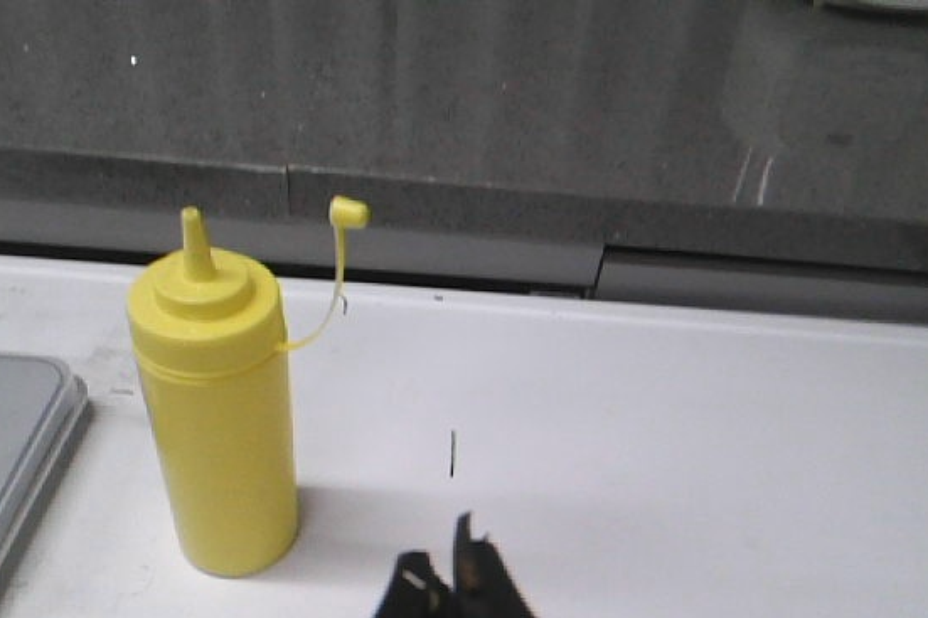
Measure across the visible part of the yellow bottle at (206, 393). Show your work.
True span ≈ 5.8 cm
Opposite edges: (148, 406), (286, 376)
Span in pixels = sqrt((286 - 148)^2 + (406 - 376)^2) = 141 px
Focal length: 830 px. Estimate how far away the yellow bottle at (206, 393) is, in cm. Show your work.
Depth = focal length * true span / span in pixels = 830 * 5.8 / 141 = 34.1 cm
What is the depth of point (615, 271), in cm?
61.6
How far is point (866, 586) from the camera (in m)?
0.45
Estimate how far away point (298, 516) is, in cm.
45.9
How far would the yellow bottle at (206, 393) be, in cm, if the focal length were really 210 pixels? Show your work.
Depth = focal length * true span / span in pixels = 210 * 5.8 / 141 = 8.6 cm
